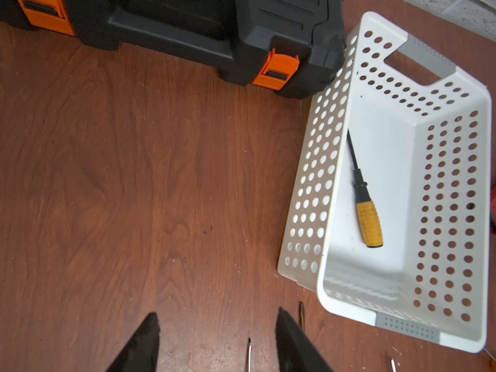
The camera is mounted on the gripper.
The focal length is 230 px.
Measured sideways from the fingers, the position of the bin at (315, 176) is 10.6 centimetres right.
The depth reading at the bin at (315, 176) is 24.7 centimetres.
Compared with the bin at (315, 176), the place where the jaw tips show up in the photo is lower.
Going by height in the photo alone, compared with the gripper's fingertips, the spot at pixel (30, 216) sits higher.
